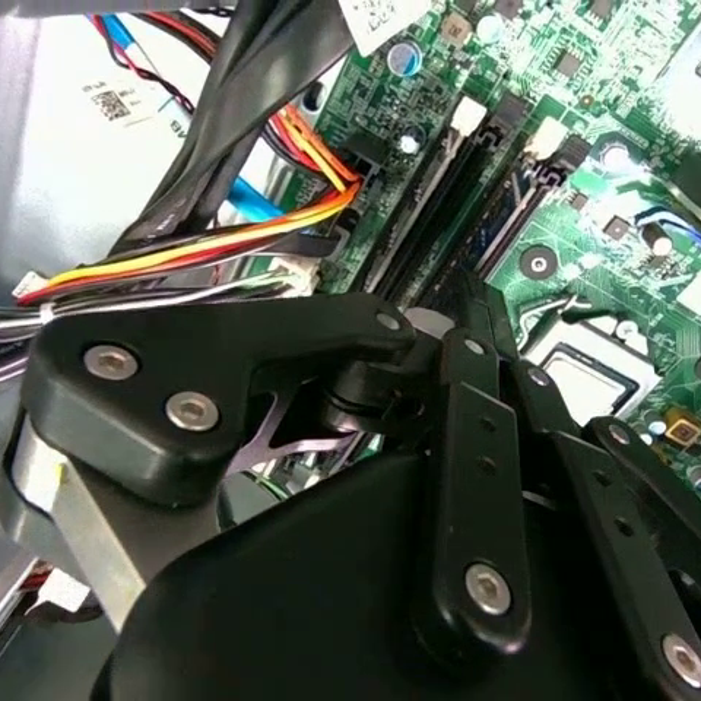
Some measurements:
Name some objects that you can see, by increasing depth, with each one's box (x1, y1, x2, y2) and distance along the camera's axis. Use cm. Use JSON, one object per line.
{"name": "black cable bundle", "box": [112, 0, 352, 253], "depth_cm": 10.0}
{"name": "black cable bundle", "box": [110, 12, 323, 180], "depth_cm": 10.4}

